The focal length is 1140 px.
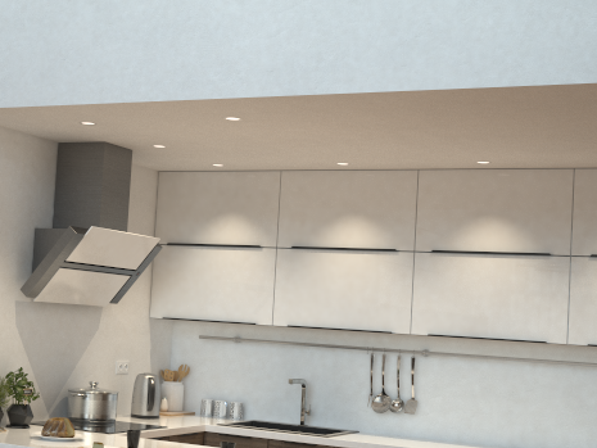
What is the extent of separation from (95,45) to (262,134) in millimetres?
1001

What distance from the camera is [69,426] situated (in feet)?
17.8

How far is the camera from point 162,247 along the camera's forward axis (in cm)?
723

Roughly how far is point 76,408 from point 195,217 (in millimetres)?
1539

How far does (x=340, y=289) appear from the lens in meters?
6.73

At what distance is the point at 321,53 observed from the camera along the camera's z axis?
4639 mm

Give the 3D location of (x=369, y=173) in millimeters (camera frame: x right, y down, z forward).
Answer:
(408, -292, 6731)

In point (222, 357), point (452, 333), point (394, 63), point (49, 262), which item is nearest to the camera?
point (394, 63)

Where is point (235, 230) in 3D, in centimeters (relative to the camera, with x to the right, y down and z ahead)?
(-39, 4, 704)

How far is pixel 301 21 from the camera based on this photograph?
15.4 ft

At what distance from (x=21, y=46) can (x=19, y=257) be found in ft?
4.11

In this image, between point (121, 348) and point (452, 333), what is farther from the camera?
point (121, 348)

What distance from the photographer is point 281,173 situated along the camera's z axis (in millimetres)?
6954

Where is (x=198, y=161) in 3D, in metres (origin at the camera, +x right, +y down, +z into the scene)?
(-0.60, -0.37, 6.74)

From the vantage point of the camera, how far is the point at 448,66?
14.5ft

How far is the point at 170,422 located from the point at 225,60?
262cm

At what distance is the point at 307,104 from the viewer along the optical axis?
4.84 meters

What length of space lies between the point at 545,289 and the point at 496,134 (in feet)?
4.16

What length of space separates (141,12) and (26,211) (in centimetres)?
154

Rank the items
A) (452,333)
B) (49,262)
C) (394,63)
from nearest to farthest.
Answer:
(394,63), (49,262), (452,333)

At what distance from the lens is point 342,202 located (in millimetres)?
6779

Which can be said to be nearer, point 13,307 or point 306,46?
point 306,46

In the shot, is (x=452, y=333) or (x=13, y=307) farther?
(x=452, y=333)
